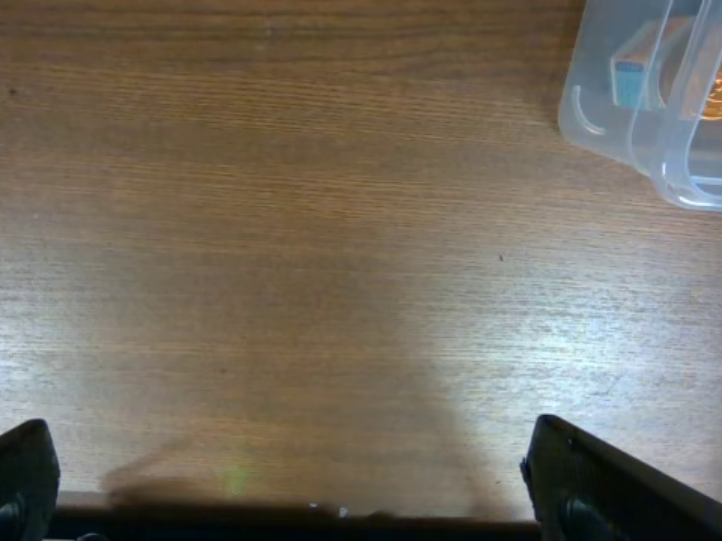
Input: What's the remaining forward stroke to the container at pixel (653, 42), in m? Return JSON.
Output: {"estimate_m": 0.132}
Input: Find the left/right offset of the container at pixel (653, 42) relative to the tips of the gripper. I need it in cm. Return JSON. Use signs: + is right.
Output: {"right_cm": 13.6}
